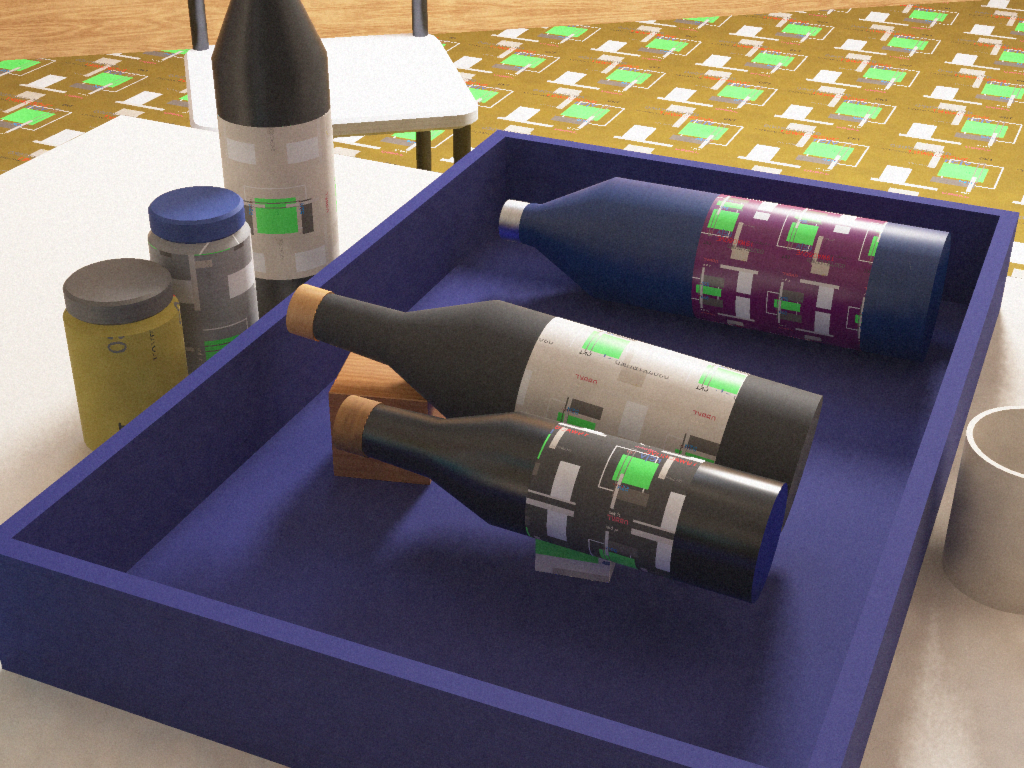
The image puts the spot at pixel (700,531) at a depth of 67.0 centimeters.
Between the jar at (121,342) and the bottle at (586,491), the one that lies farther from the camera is the jar.
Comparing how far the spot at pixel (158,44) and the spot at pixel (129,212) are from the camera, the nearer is the spot at pixel (129,212).
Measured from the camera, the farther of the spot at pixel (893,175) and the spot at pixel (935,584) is the spot at pixel (893,175).
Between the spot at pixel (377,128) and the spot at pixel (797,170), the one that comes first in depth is the spot at pixel (377,128).
